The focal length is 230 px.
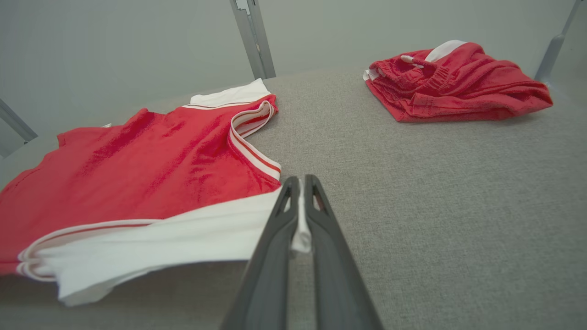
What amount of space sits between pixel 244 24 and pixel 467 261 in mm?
767

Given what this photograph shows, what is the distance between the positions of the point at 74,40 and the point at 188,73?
0.363m

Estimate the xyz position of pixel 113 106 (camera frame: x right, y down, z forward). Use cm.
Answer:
(-67.6, -22.1, 82.9)

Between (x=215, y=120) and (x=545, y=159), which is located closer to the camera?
(x=545, y=159)

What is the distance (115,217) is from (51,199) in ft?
0.416

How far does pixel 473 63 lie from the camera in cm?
24.0

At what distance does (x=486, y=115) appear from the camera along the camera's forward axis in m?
0.239

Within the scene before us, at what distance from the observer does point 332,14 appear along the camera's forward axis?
0.659m

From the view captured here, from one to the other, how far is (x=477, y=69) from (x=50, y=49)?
3.711ft

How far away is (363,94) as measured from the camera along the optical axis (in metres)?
0.325

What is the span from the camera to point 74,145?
1.190 feet

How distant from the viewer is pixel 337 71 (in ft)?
1.368

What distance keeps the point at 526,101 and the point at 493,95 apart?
3.1 cm

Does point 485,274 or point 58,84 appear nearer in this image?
point 485,274

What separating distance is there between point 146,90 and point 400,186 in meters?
0.909

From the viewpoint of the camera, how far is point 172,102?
1.487 feet

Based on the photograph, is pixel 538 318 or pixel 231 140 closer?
pixel 538 318

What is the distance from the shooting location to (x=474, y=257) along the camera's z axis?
0.503 feet

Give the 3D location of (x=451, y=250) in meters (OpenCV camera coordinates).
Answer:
(0.113, 0.062, 0.159)

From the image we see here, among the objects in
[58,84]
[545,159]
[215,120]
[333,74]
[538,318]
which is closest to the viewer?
[538,318]

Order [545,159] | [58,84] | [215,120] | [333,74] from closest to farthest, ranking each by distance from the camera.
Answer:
[545,159] → [215,120] → [333,74] → [58,84]

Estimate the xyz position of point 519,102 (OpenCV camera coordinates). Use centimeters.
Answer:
(23.2, -6.4, 22.1)

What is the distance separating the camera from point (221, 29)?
0.682 m
